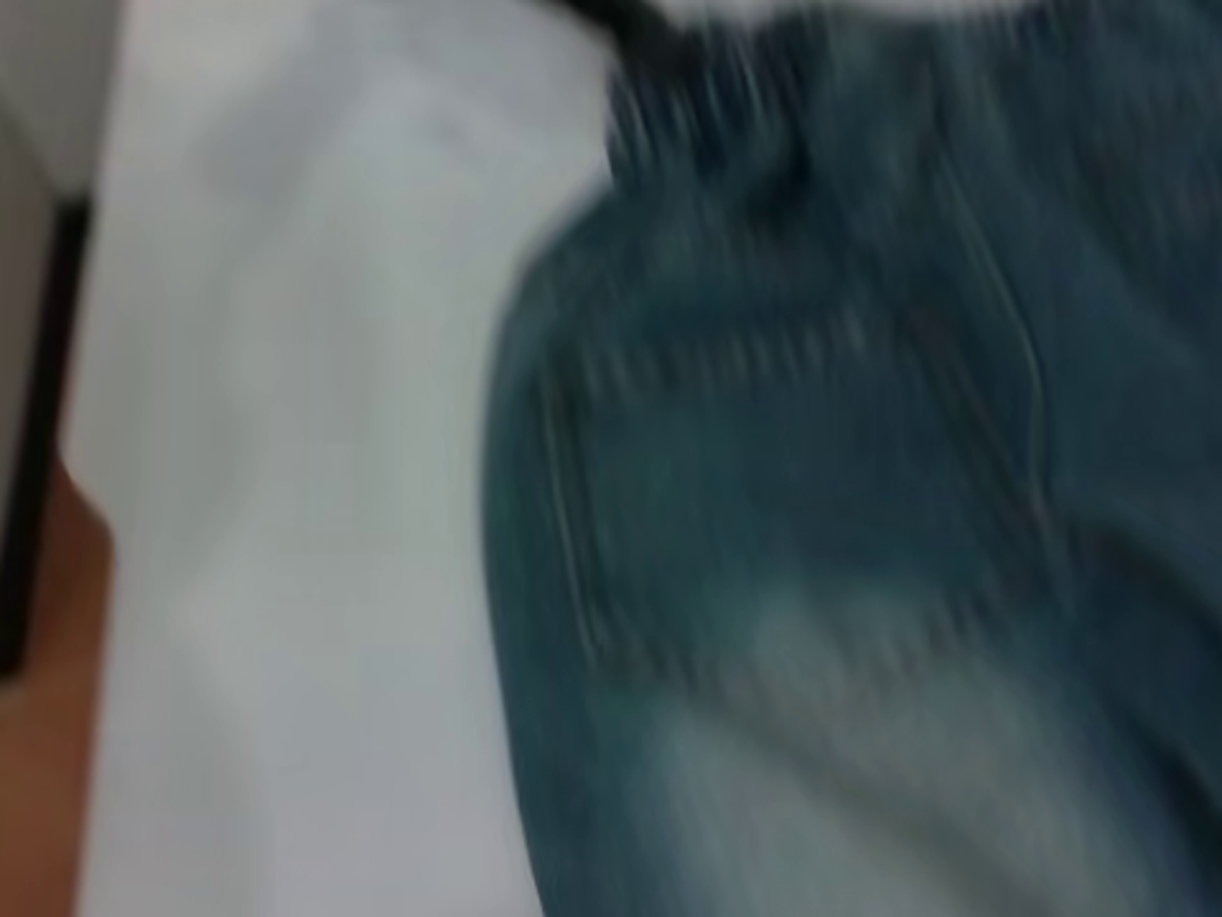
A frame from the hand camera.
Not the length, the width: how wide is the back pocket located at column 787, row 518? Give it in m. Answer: 0.113
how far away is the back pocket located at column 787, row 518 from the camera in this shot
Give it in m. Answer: 0.408
